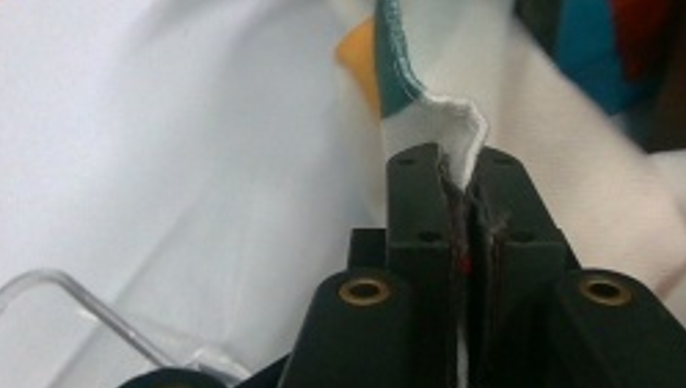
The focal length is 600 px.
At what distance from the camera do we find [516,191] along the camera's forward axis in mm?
88

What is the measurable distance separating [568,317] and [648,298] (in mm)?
11

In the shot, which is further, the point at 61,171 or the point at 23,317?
the point at 61,171

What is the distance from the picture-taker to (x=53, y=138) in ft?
0.790

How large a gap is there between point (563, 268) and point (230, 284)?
0.139 m

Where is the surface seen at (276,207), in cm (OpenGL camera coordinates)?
(-2.2, -0.5, -20.5)

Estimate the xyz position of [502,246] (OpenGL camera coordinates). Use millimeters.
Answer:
(21, -7, -77)

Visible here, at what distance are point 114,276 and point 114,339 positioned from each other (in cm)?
2.2

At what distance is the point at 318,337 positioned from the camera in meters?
0.066

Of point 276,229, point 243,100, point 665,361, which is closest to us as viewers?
point 665,361

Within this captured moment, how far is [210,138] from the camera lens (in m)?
0.222

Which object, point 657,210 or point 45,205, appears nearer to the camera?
point 657,210

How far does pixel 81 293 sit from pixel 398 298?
170mm

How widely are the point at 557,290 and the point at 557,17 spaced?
0.231 feet

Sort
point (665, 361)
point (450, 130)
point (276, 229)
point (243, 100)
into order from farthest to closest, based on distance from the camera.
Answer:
point (243, 100), point (276, 229), point (450, 130), point (665, 361)

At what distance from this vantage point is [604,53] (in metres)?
0.138

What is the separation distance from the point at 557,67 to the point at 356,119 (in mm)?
55

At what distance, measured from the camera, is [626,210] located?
106mm

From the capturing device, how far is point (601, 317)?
0.216ft

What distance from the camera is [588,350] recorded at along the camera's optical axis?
6.3cm

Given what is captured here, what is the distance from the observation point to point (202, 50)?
0.240 meters

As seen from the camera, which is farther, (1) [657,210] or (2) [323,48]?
(2) [323,48]

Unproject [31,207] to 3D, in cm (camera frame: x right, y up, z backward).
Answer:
(-11.4, -0.5, -23.0)
